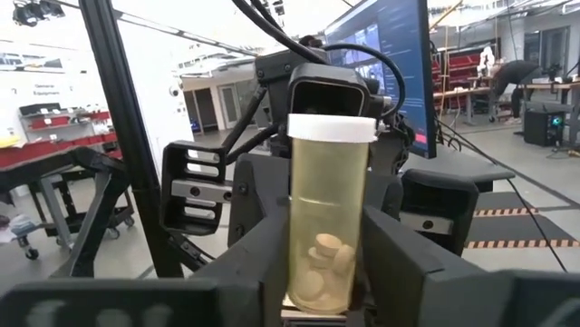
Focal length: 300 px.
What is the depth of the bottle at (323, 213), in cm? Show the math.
True span ≈ 2.3 cm
Edges: (289, 213), (361, 214)
Span in pixels = √((361 − 289)² + (214 − 213)²) = 72 px
Depth = focal length × true span / span in pixels = 300 × 2.3 / 72 = 9.6 cm
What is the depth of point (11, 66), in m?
3.13
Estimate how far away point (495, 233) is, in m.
2.17
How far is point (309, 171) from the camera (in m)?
0.09
